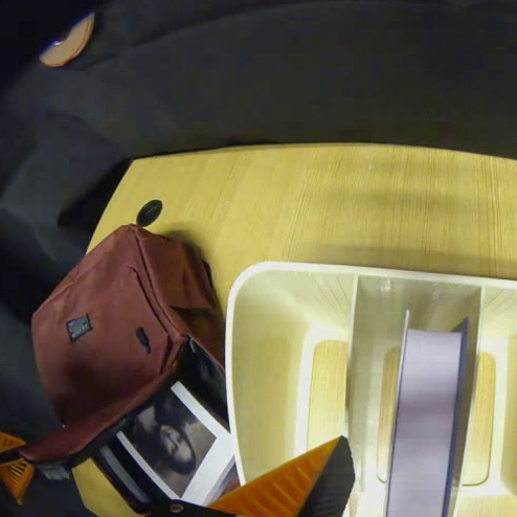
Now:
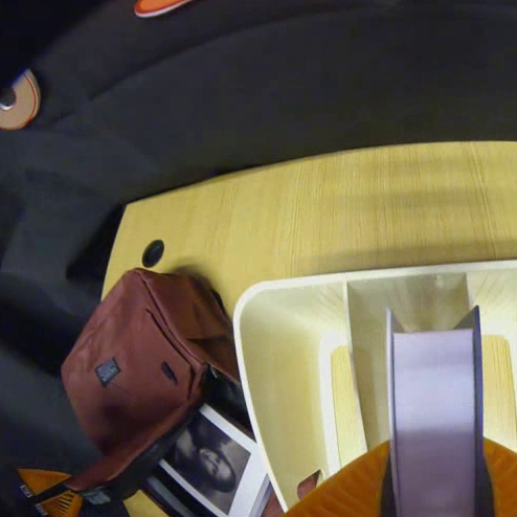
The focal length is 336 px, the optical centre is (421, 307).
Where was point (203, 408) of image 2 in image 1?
[174, 383]
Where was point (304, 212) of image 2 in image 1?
[312, 199]
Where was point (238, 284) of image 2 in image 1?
[231, 258]
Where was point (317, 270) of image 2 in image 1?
[317, 258]
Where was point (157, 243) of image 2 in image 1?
[156, 203]
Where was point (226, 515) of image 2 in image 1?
[178, 496]
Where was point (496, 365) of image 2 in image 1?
[481, 382]
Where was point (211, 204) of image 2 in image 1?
[220, 174]
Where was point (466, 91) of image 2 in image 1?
[504, 106]
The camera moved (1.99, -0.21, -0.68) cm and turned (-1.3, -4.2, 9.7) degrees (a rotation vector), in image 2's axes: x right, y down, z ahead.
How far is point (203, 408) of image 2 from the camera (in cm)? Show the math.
Match in image 1: (174, 383)
Lens distortion: too large to triangulate
Depth by eye ≈ 29.6 cm
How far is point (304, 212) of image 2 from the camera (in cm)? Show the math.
Match in image 1: (312, 199)
Lens distortion: too large to triangulate
Depth by eye ≈ 44.0 cm
